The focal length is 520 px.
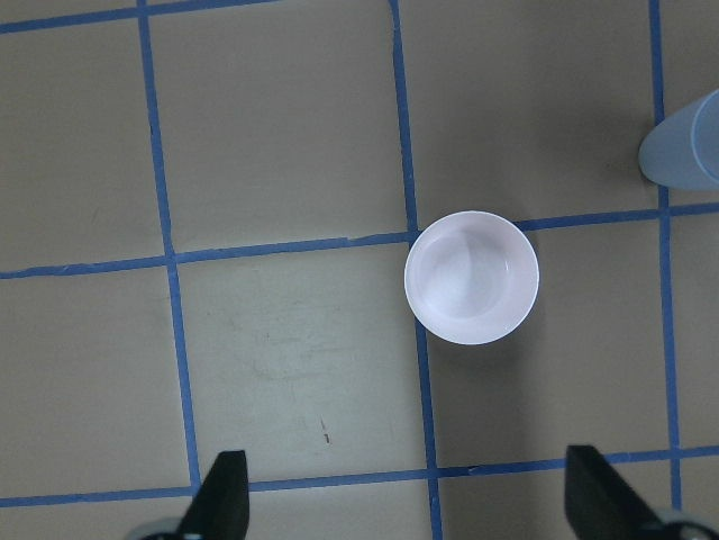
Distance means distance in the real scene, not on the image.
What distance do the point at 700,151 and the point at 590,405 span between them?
0.256 m

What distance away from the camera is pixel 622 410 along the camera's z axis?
0.512m

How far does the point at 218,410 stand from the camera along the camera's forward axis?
52.5 centimetres

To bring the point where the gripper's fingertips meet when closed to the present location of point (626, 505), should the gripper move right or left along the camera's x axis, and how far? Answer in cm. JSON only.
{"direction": "right", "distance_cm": 4.5}

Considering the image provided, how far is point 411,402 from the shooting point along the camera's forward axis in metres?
0.518

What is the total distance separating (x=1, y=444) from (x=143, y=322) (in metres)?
0.200

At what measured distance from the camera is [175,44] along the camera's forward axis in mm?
499

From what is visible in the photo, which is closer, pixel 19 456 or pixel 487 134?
pixel 487 134

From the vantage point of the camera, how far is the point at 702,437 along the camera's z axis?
1.679ft

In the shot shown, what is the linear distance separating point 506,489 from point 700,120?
0.374m

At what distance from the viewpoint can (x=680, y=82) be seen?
48.8cm

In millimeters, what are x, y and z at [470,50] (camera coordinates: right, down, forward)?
(101, -209, 491)

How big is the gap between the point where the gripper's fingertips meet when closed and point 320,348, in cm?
36.1

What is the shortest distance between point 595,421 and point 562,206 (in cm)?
21.4

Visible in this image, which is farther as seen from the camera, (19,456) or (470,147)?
(19,456)

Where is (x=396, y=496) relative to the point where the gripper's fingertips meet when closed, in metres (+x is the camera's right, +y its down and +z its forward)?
(0.021, 0.169, 0.365)

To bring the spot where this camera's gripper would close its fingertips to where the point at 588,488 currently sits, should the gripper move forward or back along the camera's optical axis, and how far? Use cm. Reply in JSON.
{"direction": "back", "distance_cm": 3.0}

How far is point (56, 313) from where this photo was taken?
522 millimetres

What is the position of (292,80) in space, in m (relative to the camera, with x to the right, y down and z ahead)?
(-0.067, -0.183, 0.498)

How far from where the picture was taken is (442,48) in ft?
1.614

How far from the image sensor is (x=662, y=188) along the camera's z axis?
1.626ft

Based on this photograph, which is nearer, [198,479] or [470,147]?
[470,147]

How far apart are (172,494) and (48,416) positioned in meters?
0.149

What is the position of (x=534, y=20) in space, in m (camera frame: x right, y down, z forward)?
(0.161, -0.235, 0.487)

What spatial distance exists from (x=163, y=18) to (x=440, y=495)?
54.0cm
